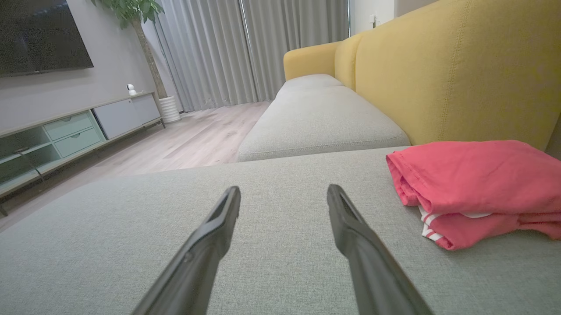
The spot at pixel <389, 278> lies at roughly 62 millimeters from the camera.
The z-distance from the camera to the low cabinet near <74, 131> is 1838 millimeters.
From the camera, the spot at pixel <150, 40> is more distant than the folded garment near <478, 188> by 3068 millimeters.
The 3D distance between the folded garment near <478, 188> and the low cabinet near <74, 131> comes to 2622 millimeters.
The depth of the spot at pixel <191, 186> is 428 millimeters.
Subtracting the depth of the spot at pixel <273, 193> from that of the spot at pixel <232, 145> gives 1480 millimeters.
Relative to the camera, the spot at pixel <161, 99> is deeper than the spot at pixel <375, 216> by 2810 millimeters.
Going straight from the spot at pixel <375, 216> to the spot at pixel <232, 145> covers 1673 millimeters.
